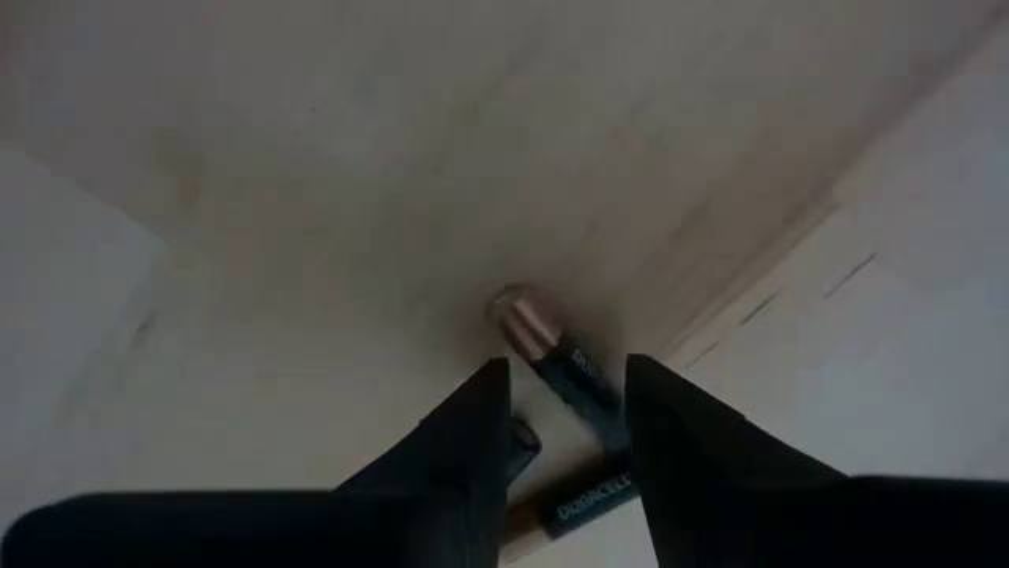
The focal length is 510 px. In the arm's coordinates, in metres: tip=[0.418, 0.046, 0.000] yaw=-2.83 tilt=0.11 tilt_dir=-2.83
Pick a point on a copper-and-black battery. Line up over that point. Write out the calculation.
Copper-and-black battery: at (544, 362)
Where the gripper would land: (558, 373)
Offset right in the image ≈ -0.004 m
Offset up in the image ≈ 0.004 m
Image right, in the arm's axes = (cos(yaw), sin(yaw)) = (cos(-2.83), sin(-2.83)) = (-0.952, -0.307)
Image up, in the arm's axes = (-sin(yaw), cos(yaw)) = (0.307, -0.952)
Move = offset right × image right + offset up × image up = -0.004 × (-0.952, -0.307) + 0.004 × (0.307, -0.952) = (0.005, -0.003) m
Target = tip + move = (0.418, 0.046) + (0.005, -0.003) = (0.423, 0.043) m
Length of the move = √(0.005² + (-0.003)²) = 0.006 m
Lined up to begin with (within 0.02 m)? 0.006 < 0.02, so yes
